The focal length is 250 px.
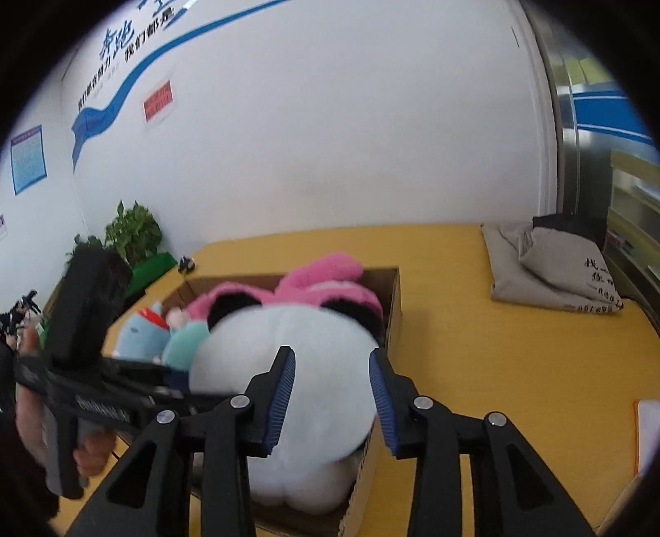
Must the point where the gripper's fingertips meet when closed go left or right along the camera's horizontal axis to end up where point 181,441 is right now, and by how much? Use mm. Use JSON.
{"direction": "left", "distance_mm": 45}

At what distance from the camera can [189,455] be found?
55 millimetres

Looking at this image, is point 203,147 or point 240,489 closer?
point 240,489

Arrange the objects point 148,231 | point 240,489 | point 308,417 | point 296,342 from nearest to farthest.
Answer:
point 240,489
point 308,417
point 296,342
point 148,231

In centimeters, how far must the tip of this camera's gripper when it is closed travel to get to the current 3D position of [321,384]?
4.4

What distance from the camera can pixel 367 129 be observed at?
643 mm

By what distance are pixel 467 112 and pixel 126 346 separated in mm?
933

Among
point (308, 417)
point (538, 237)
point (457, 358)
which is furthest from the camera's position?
point (538, 237)

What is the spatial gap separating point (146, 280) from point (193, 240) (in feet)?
1.184

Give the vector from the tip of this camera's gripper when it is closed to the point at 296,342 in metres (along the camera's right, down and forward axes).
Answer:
(-0.026, 0.003, 0.046)

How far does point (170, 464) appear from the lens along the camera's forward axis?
0.042m

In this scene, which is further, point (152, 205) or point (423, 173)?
point (152, 205)

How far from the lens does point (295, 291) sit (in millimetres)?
314

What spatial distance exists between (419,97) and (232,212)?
802 millimetres

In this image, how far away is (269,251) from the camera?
0.780 meters

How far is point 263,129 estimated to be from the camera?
2.368 feet

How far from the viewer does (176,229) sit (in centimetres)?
108.4

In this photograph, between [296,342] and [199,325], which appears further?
[199,325]

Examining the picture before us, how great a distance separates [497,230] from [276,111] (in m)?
0.759

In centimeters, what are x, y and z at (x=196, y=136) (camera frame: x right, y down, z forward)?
(-54.0, -60.0, 78.3)

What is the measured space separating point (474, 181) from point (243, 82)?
833mm

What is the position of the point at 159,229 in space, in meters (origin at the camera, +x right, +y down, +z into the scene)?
(-0.914, -0.301, 1.095)

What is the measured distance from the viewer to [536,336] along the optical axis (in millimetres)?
287

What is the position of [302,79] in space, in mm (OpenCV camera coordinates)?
(-90, -642, 593)

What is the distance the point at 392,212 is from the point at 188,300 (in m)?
0.641

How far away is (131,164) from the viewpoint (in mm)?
941

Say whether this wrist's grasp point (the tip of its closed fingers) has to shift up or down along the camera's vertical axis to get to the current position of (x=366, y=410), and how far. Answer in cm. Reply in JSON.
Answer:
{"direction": "down", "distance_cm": 5.0}
